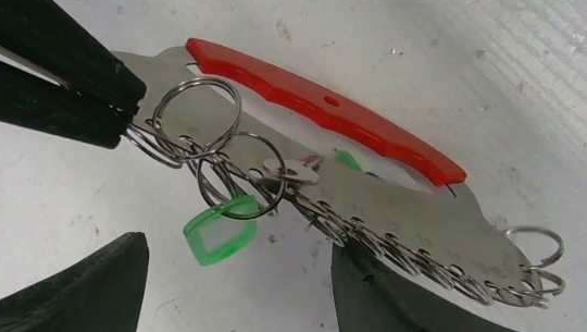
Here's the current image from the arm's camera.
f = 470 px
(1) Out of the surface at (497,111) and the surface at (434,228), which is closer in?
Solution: surface at (434,228)
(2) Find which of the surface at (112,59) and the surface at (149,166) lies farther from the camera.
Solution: surface at (149,166)
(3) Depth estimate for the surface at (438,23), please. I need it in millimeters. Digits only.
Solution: 192
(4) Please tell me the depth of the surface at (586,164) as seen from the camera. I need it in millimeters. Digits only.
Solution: 184
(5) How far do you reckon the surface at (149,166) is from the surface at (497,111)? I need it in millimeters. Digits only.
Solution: 156
